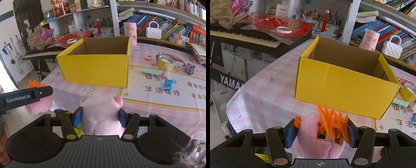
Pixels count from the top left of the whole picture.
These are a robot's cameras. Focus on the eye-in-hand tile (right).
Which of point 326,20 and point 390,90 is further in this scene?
point 326,20

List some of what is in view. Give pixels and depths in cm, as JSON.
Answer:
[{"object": "pink plush toy", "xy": [315, 139], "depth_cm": 11.2}, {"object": "Yamaha keyboard", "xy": [238, 35], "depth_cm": 66.5}]

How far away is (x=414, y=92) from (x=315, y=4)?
94.3 cm

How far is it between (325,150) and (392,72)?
1.019 feet

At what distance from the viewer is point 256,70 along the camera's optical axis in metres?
1.21

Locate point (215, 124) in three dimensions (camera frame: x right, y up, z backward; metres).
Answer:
(-0.890, -0.351, -0.966)

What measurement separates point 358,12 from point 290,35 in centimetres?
42.9

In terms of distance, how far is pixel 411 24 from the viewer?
677mm

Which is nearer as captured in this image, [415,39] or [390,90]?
[390,90]

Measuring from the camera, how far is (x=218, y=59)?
4.814 feet

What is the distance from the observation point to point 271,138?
83mm

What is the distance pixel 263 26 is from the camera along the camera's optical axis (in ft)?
2.23

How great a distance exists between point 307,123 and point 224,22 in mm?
970

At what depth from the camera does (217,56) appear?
57.49 inches

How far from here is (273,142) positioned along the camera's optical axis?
78mm

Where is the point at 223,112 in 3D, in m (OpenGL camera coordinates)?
(-0.798, -0.245, -1.014)

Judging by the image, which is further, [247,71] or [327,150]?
[247,71]

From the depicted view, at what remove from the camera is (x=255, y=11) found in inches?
39.23
